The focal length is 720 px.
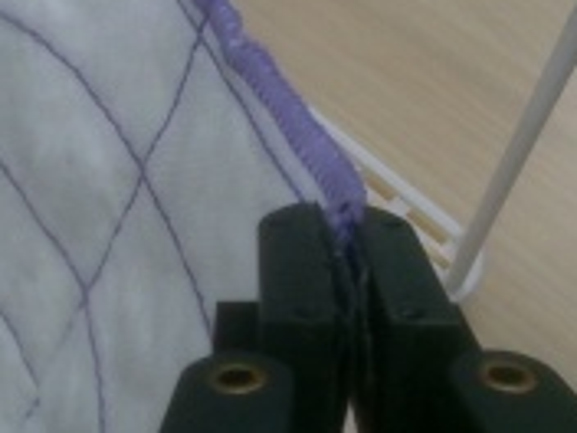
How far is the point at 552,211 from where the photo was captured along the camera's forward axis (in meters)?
0.349

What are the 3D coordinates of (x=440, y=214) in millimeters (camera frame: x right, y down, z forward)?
(69, -1, 325)

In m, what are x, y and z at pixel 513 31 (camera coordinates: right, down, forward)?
(0.132, -0.109, 0.424)

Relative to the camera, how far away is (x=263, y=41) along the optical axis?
404 mm

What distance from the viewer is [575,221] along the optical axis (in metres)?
0.346

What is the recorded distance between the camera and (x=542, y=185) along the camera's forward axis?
0.358 metres

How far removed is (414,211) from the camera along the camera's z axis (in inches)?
12.94

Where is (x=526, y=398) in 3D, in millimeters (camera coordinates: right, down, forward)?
(22, 17, 67)

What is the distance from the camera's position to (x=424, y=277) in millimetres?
86

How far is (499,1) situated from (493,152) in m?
0.123

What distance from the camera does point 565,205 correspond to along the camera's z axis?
1.154 feet

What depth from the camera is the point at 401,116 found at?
378 millimetres

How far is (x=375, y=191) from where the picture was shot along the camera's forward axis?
1.108ft

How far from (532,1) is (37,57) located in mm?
344

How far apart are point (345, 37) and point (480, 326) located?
187 mm

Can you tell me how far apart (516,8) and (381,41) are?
92mm
